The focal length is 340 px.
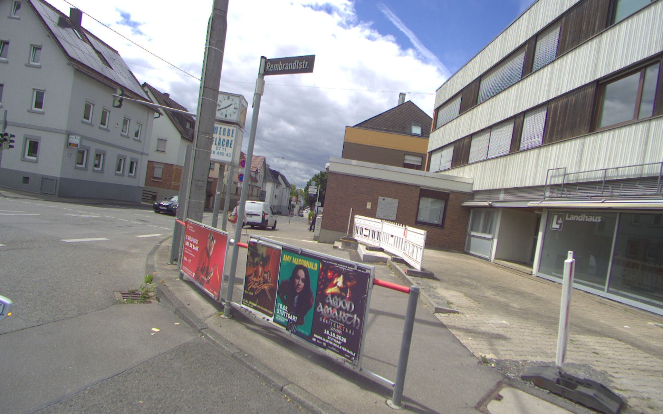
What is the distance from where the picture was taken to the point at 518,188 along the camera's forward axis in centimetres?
1351

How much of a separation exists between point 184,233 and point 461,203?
1395cm

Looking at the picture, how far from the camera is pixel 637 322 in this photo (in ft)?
22.3

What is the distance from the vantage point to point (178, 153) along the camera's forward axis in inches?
1454

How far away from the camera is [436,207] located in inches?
689

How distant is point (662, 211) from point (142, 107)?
110 ft

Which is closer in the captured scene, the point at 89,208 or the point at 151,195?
the point at 89,208

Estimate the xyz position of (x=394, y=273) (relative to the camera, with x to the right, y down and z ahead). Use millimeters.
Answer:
(1735, 1562, 9694)

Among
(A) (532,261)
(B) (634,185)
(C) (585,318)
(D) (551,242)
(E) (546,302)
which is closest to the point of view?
(C) (585,318)

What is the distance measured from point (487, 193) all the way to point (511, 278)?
616cm

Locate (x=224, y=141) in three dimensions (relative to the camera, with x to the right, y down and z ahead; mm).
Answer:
(-3877, -2568, 12205)

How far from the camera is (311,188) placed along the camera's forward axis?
1892 inches

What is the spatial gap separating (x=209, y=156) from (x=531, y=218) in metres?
13.4

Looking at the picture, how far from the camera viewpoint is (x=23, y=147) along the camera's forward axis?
22.3 meters

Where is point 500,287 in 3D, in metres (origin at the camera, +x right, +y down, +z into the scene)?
(4.18, 1.73, 8.52)

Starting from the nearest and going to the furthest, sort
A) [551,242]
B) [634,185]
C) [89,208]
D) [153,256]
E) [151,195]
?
[153,256] → [634,185] → [551,242] → [89,208] → [151,195]

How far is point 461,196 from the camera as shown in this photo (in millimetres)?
17063

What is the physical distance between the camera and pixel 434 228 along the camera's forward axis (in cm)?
1713

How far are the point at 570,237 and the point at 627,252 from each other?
86.8 inches

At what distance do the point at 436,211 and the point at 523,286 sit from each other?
848 centimetres

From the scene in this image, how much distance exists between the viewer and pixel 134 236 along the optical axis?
11.5 m

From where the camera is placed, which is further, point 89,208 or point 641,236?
point 89,208
